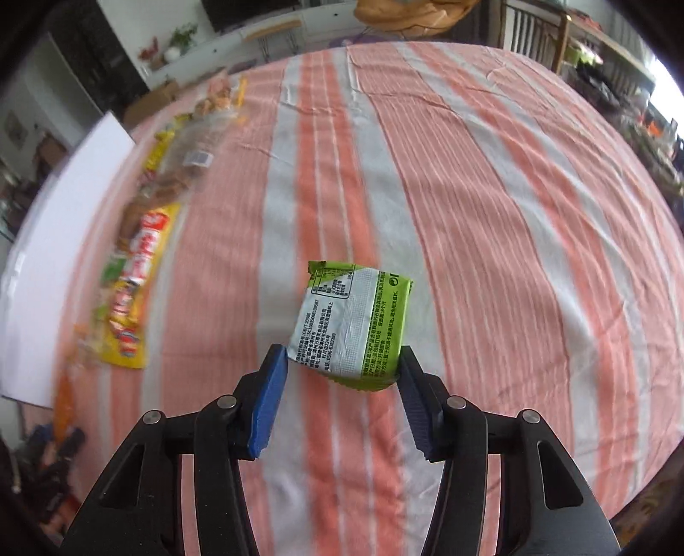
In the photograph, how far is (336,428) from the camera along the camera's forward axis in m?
0.13

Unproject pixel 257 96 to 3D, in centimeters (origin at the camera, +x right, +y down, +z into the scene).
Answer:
(-11.5, -26.5, 29.4)

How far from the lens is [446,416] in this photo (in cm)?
6.9

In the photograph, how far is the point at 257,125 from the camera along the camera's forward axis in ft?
0.84

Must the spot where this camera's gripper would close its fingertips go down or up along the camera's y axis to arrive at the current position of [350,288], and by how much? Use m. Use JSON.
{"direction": "up", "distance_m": 0.034}

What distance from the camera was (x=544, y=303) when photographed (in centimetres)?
12.9

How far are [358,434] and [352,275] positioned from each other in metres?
0.08

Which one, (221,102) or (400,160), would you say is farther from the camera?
(221,102)

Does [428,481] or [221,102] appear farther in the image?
[221,102]

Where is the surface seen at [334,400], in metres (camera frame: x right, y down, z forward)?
(-0.003, 0.063, 0.134)

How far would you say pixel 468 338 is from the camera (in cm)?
13.3

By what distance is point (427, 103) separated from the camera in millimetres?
223

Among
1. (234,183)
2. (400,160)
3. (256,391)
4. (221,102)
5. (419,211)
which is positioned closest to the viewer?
(256,391)

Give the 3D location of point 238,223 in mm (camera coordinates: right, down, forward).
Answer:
(-80, -48, 196)

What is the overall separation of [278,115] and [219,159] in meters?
0.09

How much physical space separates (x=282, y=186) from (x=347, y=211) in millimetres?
64

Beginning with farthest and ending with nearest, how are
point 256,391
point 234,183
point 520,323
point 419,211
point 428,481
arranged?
point 234,183, point 419,211, point 520,323, point 428,481, point 256,391

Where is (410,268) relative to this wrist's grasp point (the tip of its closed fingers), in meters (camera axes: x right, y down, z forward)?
(0.042, -0.046, 0.027)

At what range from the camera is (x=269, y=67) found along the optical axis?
34.3cm

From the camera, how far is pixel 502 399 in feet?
0.38

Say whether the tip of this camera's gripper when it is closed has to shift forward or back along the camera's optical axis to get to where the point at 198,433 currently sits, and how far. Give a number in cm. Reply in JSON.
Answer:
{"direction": "back", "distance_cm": 7.2}

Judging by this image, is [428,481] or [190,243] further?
[190,243]

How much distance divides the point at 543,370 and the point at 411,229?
0.12 m

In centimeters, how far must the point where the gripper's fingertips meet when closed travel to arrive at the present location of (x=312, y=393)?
3.0

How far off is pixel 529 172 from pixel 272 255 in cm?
22.4

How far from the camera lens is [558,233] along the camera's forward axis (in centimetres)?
14.4

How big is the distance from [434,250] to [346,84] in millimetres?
259
